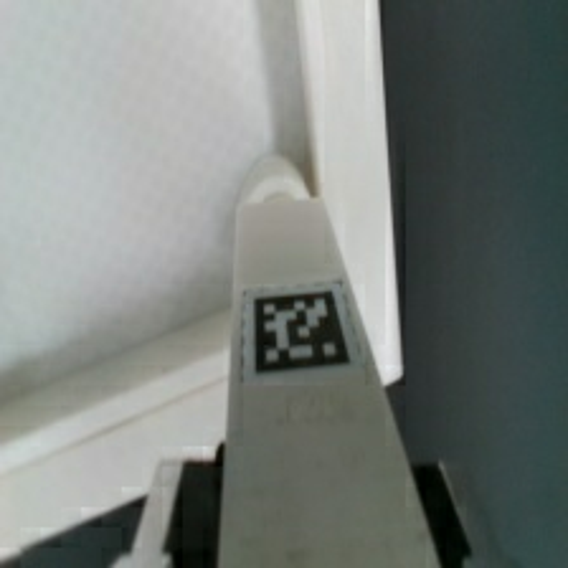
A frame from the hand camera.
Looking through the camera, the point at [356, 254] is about 7 inches away.
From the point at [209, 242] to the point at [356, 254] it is 3 inches.
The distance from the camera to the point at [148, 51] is 6 inches.
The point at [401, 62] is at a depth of 7 inches.
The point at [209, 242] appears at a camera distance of 7 inches.
